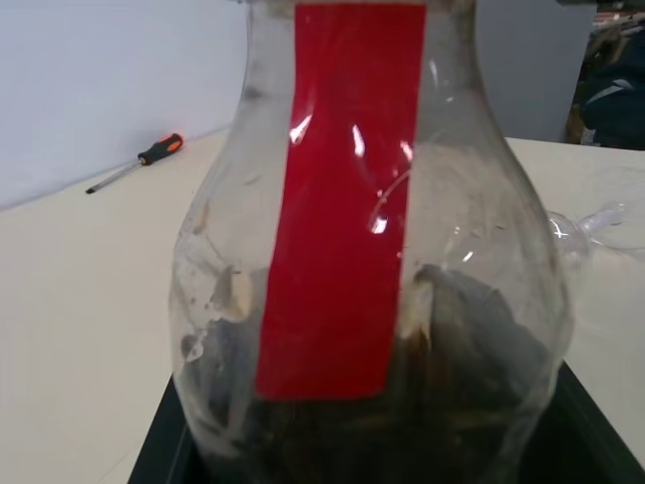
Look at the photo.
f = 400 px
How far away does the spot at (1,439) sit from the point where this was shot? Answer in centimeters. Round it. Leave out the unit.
22

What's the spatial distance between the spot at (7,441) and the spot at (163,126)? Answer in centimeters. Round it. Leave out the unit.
56

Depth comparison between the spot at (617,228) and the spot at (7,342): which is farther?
spot at (617,228)

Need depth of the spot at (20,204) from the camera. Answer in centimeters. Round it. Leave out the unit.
50

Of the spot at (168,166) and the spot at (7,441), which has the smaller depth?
spot at (7,441)

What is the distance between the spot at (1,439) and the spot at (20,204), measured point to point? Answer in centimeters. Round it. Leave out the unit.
39

